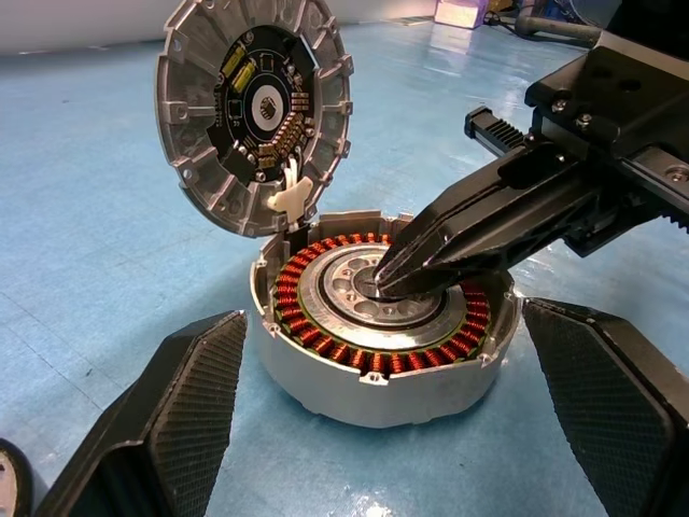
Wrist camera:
- the spot at (522, 200) or the spot at (128, 308) farther away: spot at (128, 308)
- estimated depth of the spot at (398, 313) (centimeters): 14.0
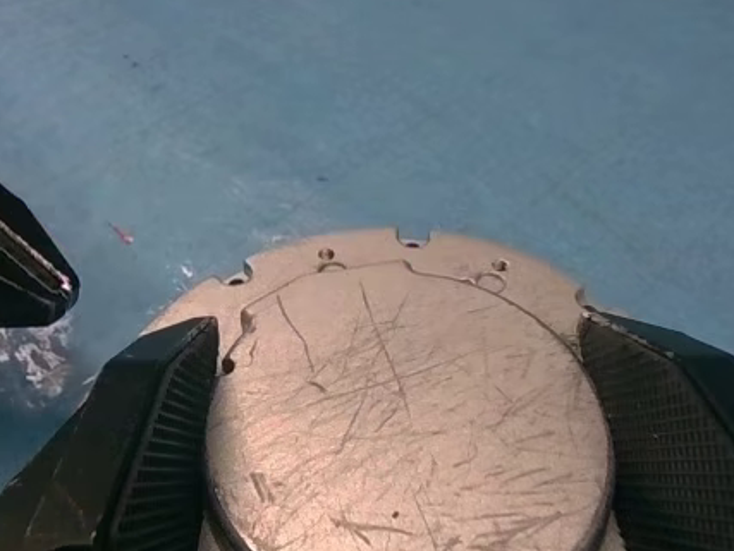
- the spot at (43, 498) or the spot at (599, 220) farther away: spot at (599, 220)
- estimated depth of the spot at (538, 48) (centimeters): 25.3
